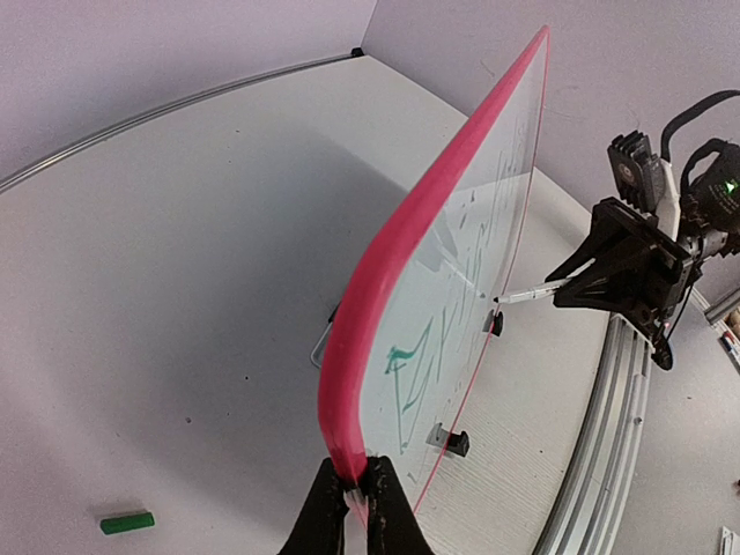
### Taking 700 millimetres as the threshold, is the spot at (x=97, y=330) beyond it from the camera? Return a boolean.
False

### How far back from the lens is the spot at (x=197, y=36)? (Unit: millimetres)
497

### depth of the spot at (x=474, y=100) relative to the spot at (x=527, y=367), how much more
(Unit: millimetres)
360

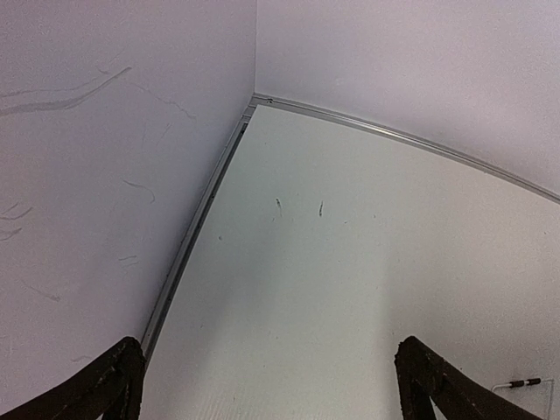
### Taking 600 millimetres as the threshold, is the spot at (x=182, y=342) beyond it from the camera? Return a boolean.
False

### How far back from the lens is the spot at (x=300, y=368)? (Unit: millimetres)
317

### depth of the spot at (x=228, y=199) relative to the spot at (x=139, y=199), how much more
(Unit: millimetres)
164

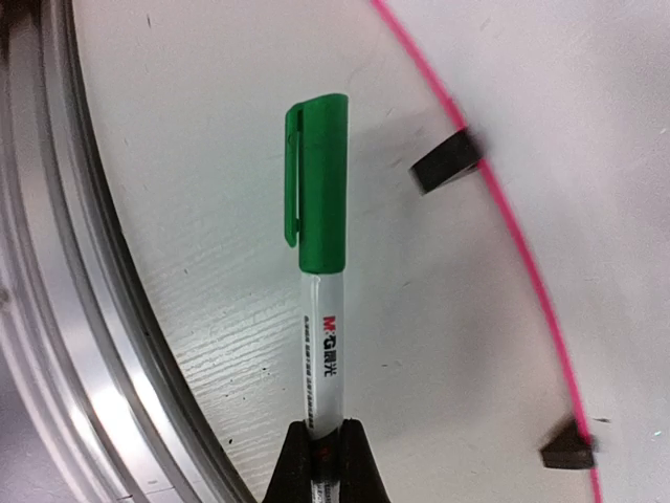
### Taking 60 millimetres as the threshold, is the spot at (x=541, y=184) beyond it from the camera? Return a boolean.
True

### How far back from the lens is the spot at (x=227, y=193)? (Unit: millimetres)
154

